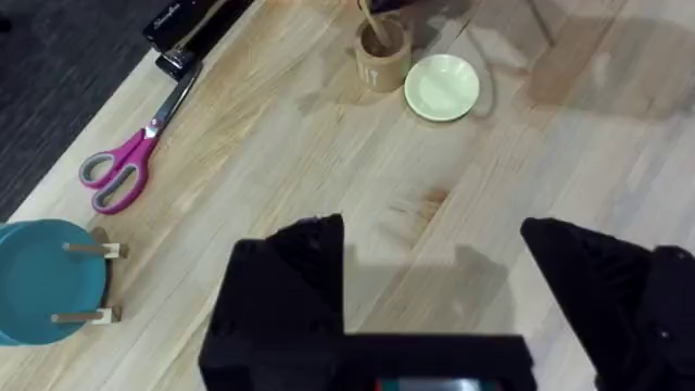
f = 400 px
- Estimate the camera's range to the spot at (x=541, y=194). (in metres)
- about 0.402 metres
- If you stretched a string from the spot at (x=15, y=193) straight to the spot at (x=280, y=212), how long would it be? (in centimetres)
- about 154.9 centimetres
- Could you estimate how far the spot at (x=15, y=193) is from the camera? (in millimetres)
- about 1466 millimetres
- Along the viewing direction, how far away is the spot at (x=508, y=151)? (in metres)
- about 0.416 metres
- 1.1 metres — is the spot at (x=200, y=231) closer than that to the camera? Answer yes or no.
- yes
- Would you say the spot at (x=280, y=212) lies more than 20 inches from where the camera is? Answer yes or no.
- no
